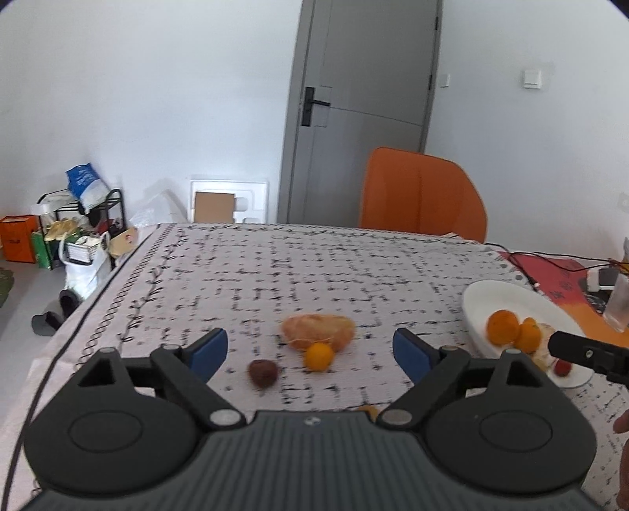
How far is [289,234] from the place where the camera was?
0.500 metres

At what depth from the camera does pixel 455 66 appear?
1254 mm

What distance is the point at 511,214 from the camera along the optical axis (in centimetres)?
101.6

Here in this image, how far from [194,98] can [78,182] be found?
0.837 metres

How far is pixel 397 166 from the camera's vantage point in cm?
78.8

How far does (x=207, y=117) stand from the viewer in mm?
1439

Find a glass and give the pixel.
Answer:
(618, 307)

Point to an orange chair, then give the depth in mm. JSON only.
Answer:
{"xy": [423, 193], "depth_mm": 849}

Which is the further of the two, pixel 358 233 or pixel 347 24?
pixel 347 24

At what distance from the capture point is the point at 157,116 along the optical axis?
54.12 inches

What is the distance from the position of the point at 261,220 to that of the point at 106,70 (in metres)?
1.432

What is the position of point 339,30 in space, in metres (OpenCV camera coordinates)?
(0.156, -1.329, 1.280)

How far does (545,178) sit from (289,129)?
4.300 ft

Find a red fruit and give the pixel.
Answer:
(562, 367)

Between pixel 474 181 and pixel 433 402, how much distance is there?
1.476 m

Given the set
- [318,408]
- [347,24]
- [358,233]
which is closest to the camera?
[318,408]

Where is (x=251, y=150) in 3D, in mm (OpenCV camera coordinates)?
(-349, -643, 1571)

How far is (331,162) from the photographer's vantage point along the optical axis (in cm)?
165.9

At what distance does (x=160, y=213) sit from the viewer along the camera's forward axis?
1.428m

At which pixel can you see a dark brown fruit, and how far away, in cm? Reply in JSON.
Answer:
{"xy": [262, 373], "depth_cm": 21.4}
